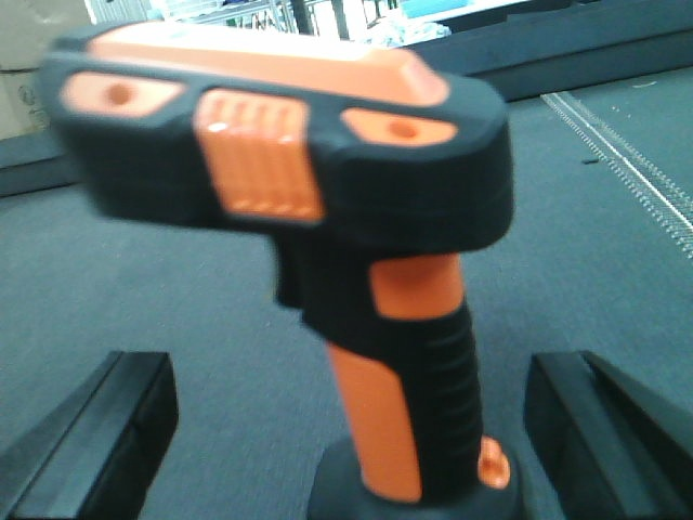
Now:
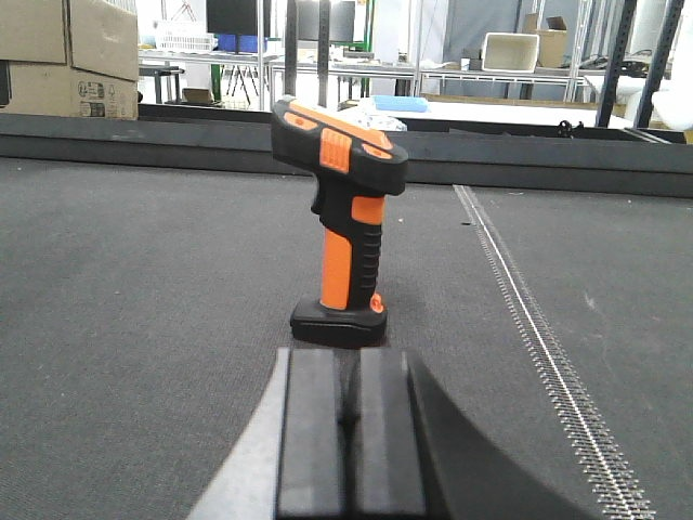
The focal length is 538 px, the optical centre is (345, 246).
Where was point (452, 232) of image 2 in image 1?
[573, 184]
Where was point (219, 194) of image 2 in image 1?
hidden
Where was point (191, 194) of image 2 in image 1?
hidden
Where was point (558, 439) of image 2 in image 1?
out of view
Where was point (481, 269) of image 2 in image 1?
[659, 255]
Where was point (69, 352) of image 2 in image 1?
out of view
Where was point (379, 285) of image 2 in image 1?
[477, 341]
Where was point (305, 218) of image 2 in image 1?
hidden
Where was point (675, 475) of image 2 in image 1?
out of view
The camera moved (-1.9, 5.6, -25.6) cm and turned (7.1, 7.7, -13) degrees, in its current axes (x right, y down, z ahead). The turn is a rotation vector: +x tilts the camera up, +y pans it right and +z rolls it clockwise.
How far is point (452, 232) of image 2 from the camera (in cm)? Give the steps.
Match in image 1: (573, 184)
Lens distortion: small
Without the rotation = (573, 184) rotated by (-7.1, -7.7, 13) degrees = (492, 294)
Disparity in y = 294 − 232 = 62 px
Pixels from centre = 294 − 246 = 48 px
Depth = (focal length × move down − pixels from centre × move ahead) ÷ disparity = (538 × 5.6 − 48 × (-25.6)) ÷ 62 = (3012.8 − (-1228.8)) ÷ 62 = 4241.6 ÷ 62 = 68.4 cm
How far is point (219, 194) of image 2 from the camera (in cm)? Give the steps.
Match in image 1: hidden, so can't triangulate
Depth by eye ≈ 80.7 cm
